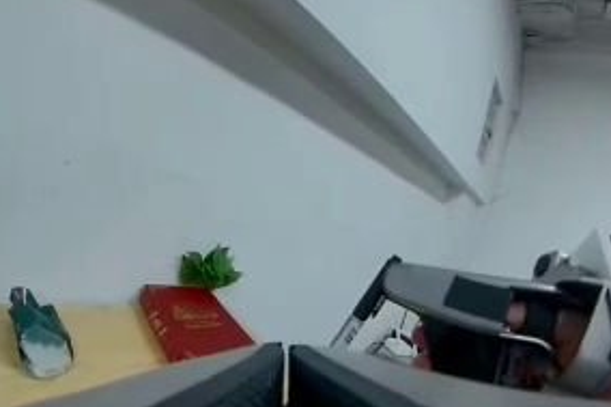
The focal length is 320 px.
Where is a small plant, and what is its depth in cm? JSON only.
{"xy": [207, 272], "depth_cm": 80.2}
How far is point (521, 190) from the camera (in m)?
2.41
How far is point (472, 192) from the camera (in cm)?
218.9
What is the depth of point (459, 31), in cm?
130.6
